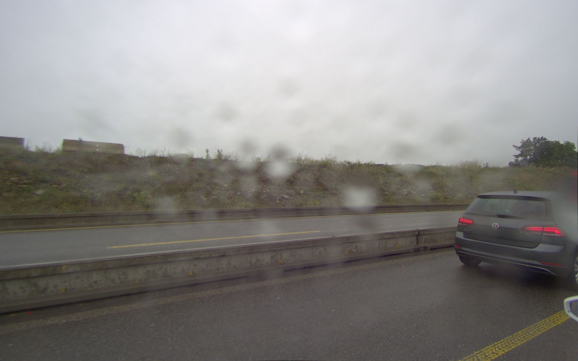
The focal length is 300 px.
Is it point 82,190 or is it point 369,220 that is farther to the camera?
point 82,190

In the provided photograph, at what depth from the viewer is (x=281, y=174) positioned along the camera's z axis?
24.5m

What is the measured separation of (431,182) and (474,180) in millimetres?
8855

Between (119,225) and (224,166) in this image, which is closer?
(119,225)

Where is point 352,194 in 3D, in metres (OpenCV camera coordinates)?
(5.33, 0.99, 25.55)

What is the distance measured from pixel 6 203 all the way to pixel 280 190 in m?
15.1

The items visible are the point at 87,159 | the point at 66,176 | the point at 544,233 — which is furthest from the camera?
the point at 87,159

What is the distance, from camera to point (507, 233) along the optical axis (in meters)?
4.33

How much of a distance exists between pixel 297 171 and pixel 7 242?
66.7ft

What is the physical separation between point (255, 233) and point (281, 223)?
94.3 inches

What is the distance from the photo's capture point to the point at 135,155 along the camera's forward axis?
2054 cm

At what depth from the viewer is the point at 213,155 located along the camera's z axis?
2399 centimetres

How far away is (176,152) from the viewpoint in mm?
22585

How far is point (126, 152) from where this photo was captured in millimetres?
20525

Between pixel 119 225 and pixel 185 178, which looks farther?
pixel 185 178

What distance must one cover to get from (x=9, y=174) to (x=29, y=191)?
4.89 ft

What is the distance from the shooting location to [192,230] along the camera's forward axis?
895 cm

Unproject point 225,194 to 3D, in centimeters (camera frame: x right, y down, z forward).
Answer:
(-442, 75, 1986)

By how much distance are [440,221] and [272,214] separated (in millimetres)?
9015

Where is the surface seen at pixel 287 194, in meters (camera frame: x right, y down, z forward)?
(-0.29, 0.83, 21.66)

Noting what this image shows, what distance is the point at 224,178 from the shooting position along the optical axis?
2155 cm

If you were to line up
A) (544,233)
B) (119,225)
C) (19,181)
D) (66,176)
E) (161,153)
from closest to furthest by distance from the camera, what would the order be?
1. (544,233)
2. (119,225)
3. (19,181)
4. (66,176)
5. (161,153)

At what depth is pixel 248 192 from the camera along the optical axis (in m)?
20.8
